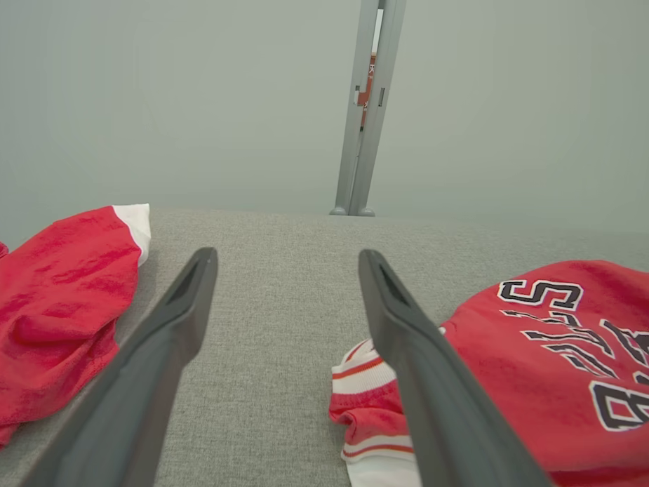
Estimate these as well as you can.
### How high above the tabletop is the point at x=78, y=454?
14.1 centimetres

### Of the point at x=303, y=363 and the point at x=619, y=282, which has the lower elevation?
the point at x=303, y=363

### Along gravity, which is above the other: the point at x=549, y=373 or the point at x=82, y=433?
the point at x=82, y=433

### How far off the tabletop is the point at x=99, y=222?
5.3 centimetres

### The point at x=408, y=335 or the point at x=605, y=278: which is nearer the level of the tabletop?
the point at x=605, y=278

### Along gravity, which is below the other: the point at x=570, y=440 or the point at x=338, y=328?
the point at x=338, y=328

